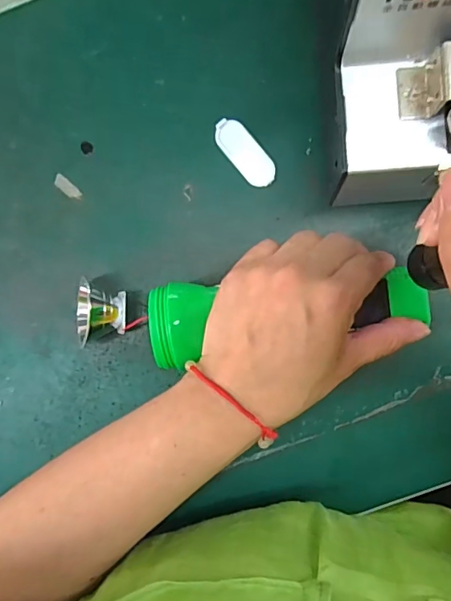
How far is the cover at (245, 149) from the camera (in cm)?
32.5
